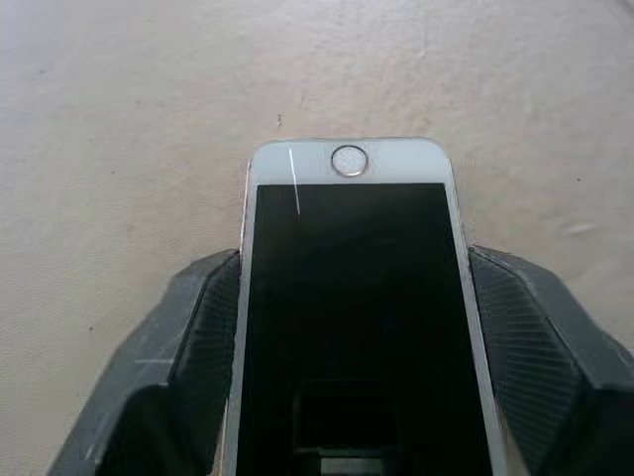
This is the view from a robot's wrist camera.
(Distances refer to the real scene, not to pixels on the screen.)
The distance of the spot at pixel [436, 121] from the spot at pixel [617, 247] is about 63 mm.
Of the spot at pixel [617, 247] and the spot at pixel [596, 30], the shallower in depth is the spot at pixel [617, 247].
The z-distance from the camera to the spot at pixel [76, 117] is 132 mm.
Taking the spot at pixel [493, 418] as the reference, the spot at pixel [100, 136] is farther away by 48 mm.
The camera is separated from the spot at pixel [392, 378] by 86 mm.
